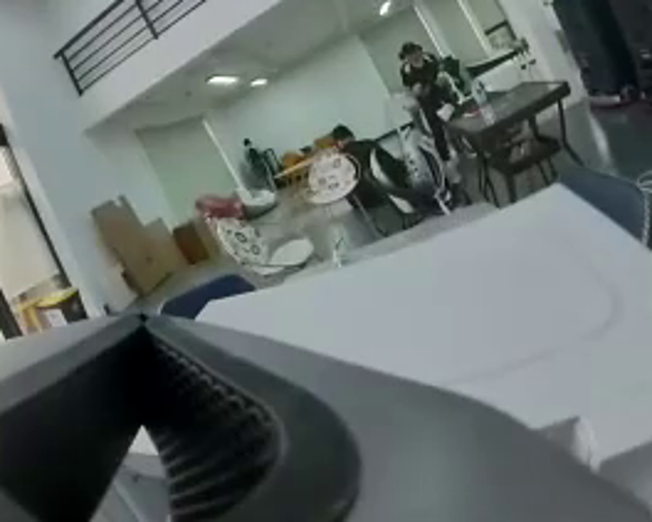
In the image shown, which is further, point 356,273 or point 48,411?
point 356,273

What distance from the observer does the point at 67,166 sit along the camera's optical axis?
353.4 cm

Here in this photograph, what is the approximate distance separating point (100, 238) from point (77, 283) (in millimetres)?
594

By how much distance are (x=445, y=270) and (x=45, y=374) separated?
362 mm

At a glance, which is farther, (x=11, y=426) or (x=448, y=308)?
(x=448, y=308)

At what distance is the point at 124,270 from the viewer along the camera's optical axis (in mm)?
4020

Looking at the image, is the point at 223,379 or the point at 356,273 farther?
the point at 356,273

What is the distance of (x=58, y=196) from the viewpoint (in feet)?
11.017

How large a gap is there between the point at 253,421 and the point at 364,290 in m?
0.343

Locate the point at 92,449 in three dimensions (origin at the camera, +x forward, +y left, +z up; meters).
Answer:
(0.085, 0.054, -0.053)

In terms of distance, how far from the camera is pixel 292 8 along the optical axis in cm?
360.5

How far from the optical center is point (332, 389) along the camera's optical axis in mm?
86

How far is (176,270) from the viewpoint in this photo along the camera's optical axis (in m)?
4.698

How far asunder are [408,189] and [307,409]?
2.204m

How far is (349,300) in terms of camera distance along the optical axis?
415mm

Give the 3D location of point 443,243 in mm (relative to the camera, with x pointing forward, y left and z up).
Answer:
(437, -126, 15)

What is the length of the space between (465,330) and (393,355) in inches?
2.15

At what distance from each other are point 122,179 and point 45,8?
2831mm

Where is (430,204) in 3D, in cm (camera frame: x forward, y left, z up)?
(218.6, -57.9, 28.9)

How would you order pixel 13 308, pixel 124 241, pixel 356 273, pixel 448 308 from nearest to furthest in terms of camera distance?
pixel 448 308, pixel 356 273, pixel 13 308, pixel 124 241

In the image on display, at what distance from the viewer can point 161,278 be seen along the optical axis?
443.5 cm

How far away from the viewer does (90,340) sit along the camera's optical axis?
0.278 ft

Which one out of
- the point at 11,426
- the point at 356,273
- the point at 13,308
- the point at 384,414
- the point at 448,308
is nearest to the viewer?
the point at 11,426
